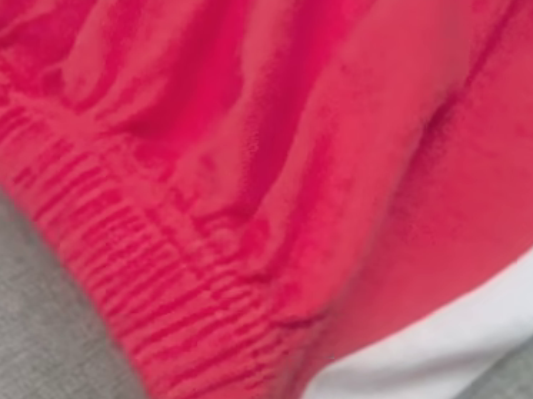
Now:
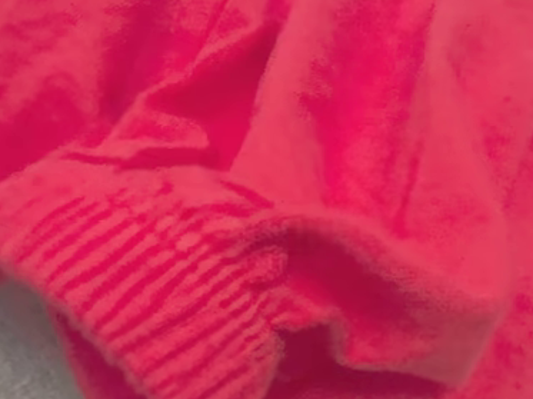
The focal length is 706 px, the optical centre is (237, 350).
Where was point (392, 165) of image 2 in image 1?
[409, 23]
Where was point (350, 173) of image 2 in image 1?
[368, 36]
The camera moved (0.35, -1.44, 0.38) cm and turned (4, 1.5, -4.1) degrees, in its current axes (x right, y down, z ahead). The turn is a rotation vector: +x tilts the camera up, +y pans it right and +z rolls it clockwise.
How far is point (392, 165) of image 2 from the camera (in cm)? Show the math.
In image 1: (409, 23)
Lens distortion: small
Corrected for the turn = (409, 23) rotated by (-4, -1.5, 4.1) degrees = (405, 95)
Parallax in y = 95 - 165 = -70 px
Pixels from centre = 95 - 350 = -255 px
Depth = (focal length · move down - pixels from centre · move ahead) / parallax = (706 · (-1.44) - (-255) · 0.38) / (-70) = (-1016.64 - (-96.9)) / (-70) = -919.74 / (-70) = 13.1 cm
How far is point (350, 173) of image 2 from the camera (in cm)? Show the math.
In image 1: (368, 36)
Lens distortion: small
Corrected for the turn = (368, 36) rotated by (-4, -1.5, 4.1) degrees = (365, 104)
Parallax in y = 104 - 173 = -69 px
Pixels from centre = 104 - 350 = -246 px
Depth = (focal length · move down - pixels from centre · move ahead) / parallax = (706 · (-1.44) - (-246) · 0.38) / (-69) = (-1016.64 - (-93.48)) / (-69) = -923.16 / (-69) = 13.4 cm
